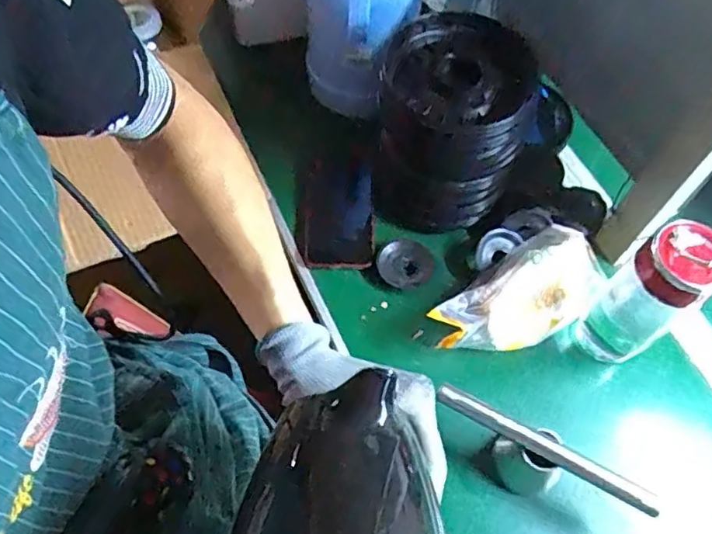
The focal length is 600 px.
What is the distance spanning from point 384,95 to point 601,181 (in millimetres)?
280

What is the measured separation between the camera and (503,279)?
0.592 metres

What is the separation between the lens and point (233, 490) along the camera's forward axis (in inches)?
18.23

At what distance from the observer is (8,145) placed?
24.5cm

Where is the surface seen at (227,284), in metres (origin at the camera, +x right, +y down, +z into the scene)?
(-0.090, 0.013, 0.420)

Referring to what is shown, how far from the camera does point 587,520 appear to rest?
1.781 feet

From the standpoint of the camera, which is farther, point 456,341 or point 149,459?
point 456,341

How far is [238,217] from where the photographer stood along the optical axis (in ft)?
1.344

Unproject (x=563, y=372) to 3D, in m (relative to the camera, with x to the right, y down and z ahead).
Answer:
(0.219, 0.113, 0.630)

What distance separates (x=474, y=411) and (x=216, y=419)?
0.224 m

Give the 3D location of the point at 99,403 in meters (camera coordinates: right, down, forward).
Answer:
(-0.176, 0.095, 0.407)

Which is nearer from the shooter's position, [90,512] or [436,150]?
[90,512]

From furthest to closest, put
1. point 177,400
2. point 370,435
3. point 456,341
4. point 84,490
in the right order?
point 456,341 → point 177,400 → point 84,490 → point 370,435

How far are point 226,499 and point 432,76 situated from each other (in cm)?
41.2

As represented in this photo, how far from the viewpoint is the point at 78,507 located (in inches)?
15.31

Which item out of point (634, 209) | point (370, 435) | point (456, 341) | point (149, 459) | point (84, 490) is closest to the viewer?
point (370, 435)

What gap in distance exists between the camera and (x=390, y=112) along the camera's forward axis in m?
0.643

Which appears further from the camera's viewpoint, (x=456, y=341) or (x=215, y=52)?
(x=215, y=52)

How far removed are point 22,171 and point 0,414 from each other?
11.2 centimetres

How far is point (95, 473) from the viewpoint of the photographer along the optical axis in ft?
1.297

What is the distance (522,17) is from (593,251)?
0.298 metres

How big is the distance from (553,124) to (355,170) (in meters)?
0.251

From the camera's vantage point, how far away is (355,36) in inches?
24.77
